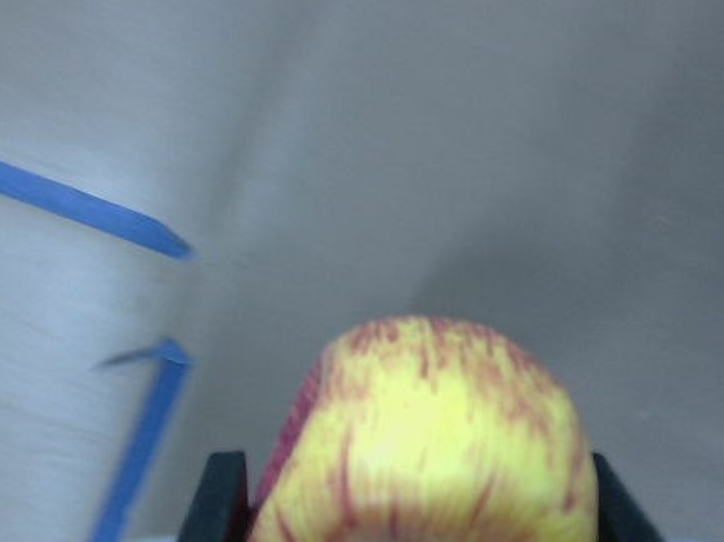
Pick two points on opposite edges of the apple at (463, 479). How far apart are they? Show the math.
Real size: about 5.4 cm
Edge pixels: (262, 479), (594, 479)
Size in pixels = 594 - 262 = 332 px
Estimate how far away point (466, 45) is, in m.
0.24
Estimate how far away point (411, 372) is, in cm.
12.5
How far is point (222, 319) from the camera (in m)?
0.26
